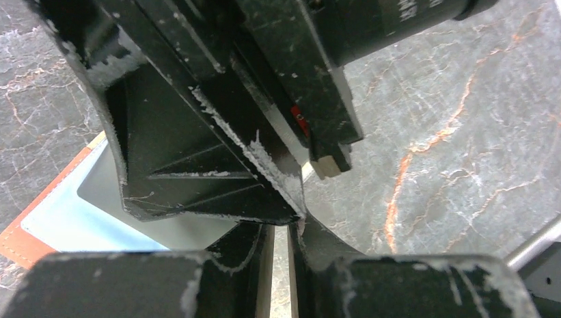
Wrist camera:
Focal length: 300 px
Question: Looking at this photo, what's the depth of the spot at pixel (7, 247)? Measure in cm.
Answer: About 13.6 centimeters.

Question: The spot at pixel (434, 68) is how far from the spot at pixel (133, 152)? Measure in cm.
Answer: About 25.0 centimeters.

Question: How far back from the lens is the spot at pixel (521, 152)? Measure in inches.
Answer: About 10.8 inches.

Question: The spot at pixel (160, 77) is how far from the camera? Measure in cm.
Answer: About 7.1 centimeters.

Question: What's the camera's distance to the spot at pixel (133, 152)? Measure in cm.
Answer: About 9.3 centimeters.

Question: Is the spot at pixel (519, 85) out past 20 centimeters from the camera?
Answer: Yes.

